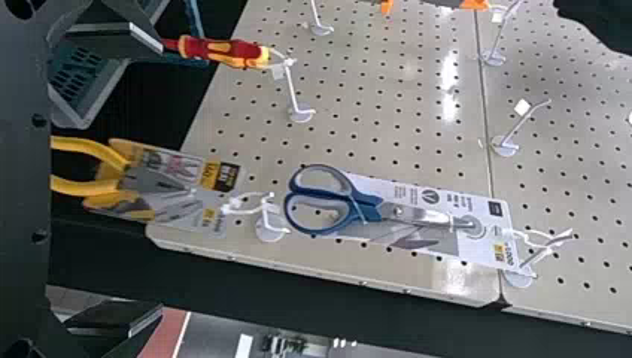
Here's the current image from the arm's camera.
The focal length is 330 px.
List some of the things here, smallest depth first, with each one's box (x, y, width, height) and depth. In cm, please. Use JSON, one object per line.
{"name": "blue scissors", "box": [285, 164, 190, 72], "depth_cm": 29.0}
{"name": "yellow pliers", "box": [51, 136, 135, 70], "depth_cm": 29.6}
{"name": "white pegboard hook", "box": [502, 228, 72, 60], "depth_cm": 30.0}
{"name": "white pegboard hook", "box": [221, 192, 70, 50], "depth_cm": 35.9}
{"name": "orange handled tool", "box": [162, 36, 108, 33], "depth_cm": 36.3}
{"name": "white pegboard hook", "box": [262, 48, 54, 74], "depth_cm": 43.9}
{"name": "white pegboard hook", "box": [490, 98, 62, 59], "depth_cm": 44.0}
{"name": "white pegboard hook", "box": [306, 0, 28, 36], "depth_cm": 52.9}

